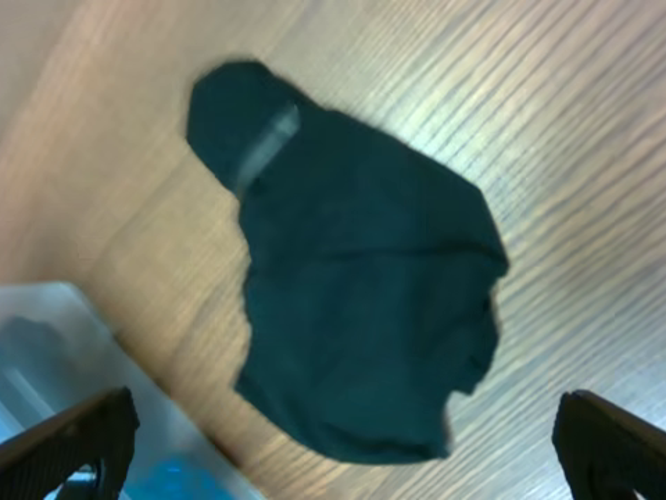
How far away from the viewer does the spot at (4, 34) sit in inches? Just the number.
14.3
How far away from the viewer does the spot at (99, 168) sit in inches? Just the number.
15.3
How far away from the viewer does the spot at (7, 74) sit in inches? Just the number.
15.4
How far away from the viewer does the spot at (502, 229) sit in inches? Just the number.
11.3
